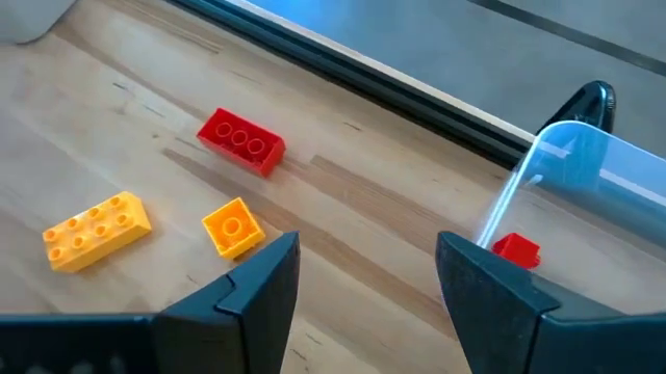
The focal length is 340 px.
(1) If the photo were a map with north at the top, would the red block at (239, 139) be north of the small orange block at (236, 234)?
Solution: yes
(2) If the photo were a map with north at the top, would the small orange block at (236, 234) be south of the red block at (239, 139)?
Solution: yes
